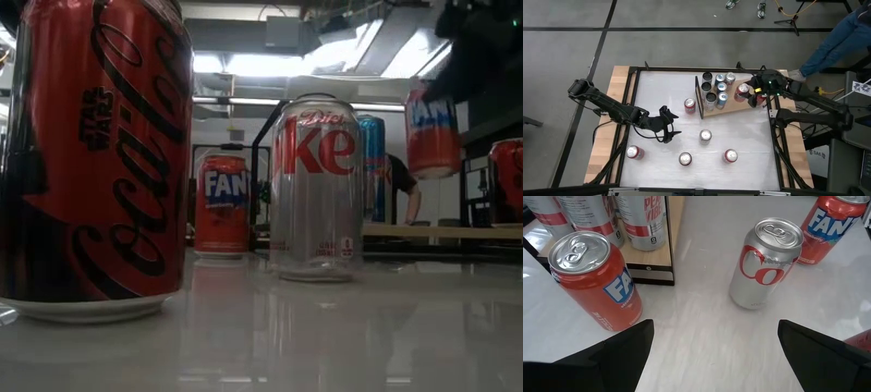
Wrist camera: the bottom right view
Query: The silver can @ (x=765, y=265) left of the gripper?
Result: no
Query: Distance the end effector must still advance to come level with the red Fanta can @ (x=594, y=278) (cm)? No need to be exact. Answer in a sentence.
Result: Along the gripper's pointing direction, the red Fanta can @ (x=594, y=278) lies ahead of the fingertips by 5 cm.
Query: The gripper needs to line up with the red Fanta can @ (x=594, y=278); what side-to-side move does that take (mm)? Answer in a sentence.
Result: Measured left/right from the fingertips, the red Fanta can @ (x=594, y=278) sits 102 mm to the left.
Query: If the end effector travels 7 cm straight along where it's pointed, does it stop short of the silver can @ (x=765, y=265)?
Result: yes
